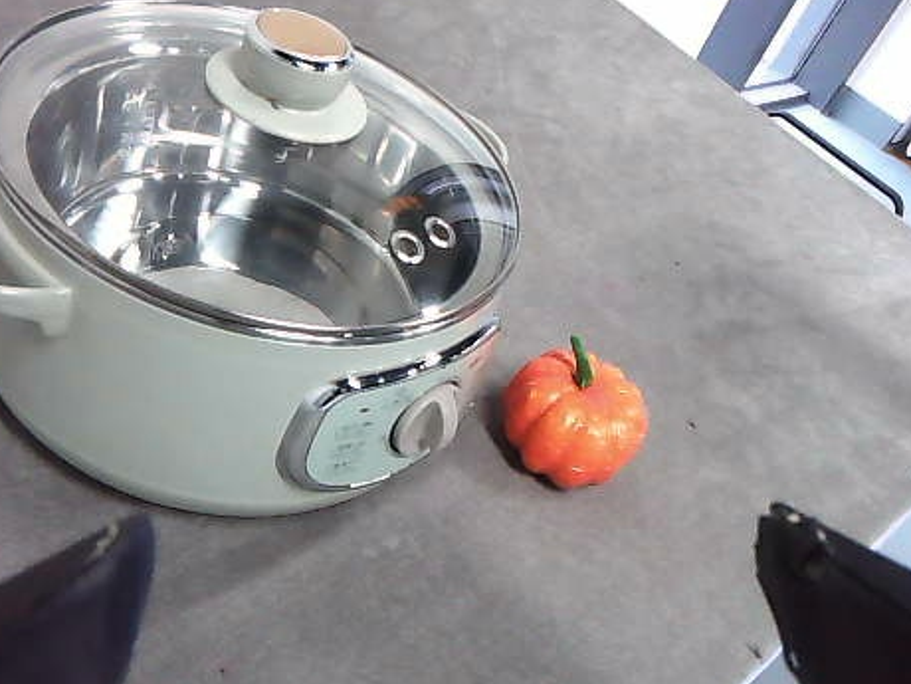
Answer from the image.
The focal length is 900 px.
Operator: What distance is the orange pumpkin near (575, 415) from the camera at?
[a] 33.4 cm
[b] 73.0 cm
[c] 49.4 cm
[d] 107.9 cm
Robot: [c] 49.4 cm
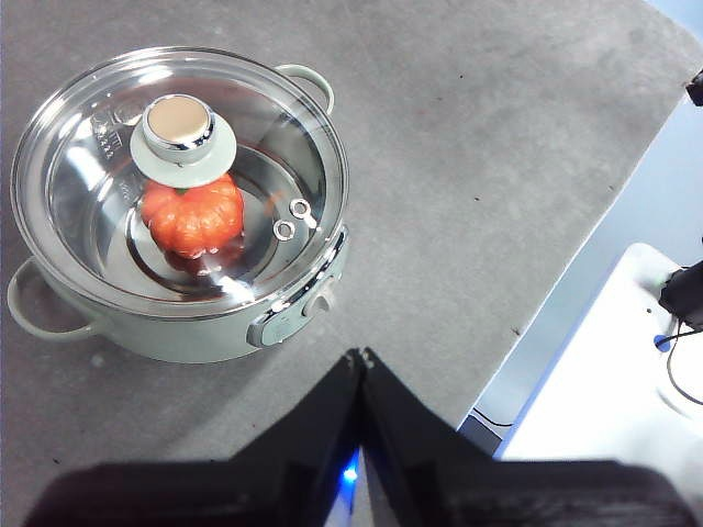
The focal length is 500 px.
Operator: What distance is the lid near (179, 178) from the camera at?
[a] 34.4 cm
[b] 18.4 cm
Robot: [a] 34.4 cm
